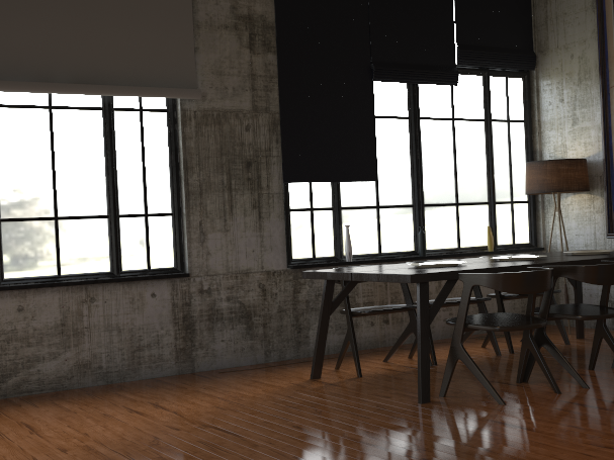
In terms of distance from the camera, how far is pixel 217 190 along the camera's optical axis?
915 cm

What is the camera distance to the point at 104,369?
8.48 meters

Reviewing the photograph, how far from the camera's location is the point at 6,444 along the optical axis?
6.18 metres

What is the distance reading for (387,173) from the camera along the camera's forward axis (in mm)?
10398

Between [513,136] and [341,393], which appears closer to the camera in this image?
[341,393]

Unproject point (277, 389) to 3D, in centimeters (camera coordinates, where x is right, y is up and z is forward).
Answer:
(-26, -139, 778)

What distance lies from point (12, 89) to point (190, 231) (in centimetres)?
216

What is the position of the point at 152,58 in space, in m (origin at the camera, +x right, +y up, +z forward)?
(-1.51, 1.68, 8.77)

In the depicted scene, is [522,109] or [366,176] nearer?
[366,176]

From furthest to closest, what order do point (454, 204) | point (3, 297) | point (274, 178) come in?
point (454, 204)
point (274, 178)
point (3, 297)

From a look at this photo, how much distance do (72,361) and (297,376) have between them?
210 centimetres

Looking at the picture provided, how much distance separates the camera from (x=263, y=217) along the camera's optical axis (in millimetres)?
9418

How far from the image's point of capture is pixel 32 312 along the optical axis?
8156 mm

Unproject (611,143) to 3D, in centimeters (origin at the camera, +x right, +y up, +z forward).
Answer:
(357, 102, 1052)

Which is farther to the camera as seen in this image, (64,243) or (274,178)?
(274,178)

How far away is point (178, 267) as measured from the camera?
8.99 m

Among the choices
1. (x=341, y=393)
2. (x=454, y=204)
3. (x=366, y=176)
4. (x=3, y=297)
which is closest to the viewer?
(x=341, y=393)

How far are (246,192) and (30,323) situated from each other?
2.53 m

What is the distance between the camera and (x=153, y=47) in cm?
878

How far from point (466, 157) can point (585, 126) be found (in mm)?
1471

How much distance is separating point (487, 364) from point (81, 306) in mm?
3891

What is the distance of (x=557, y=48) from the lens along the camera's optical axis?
1124 cm

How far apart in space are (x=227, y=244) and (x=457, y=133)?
3.45 m
